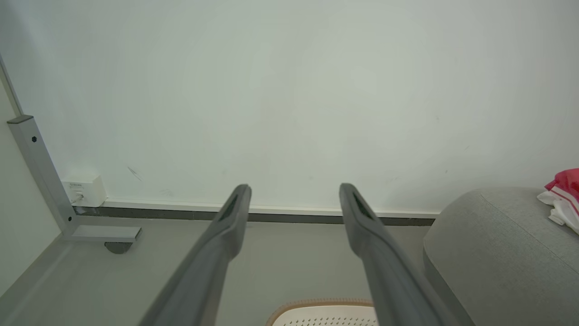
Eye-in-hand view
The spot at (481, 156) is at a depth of 74.2 cm.
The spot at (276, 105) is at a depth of 59.1 cm.
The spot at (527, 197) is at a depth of 47.4 cm.
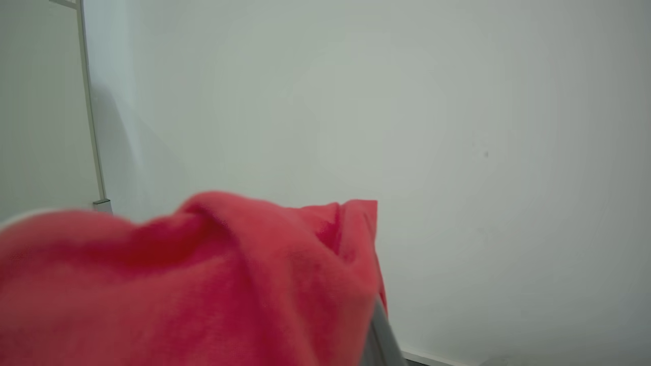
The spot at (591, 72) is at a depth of 38.7 cm.
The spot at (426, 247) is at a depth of 57.1 cm.
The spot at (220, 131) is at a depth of 68.9 cm.
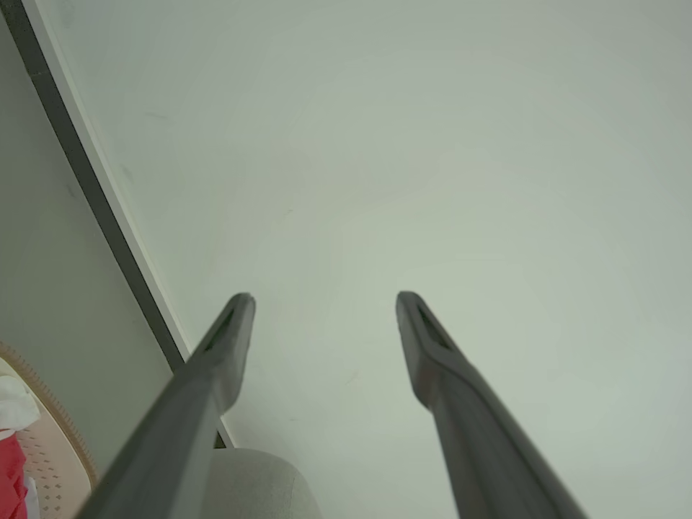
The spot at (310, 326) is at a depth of 75.7 cm.
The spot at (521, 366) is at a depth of 79.4 cm.
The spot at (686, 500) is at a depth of 100.6 cm.
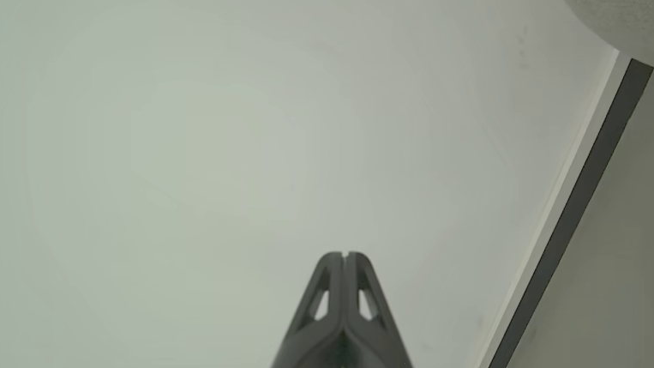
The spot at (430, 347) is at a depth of 81.0 cm.
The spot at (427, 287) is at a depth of 74.8 cm.
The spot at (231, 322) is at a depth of 76.7 cm.
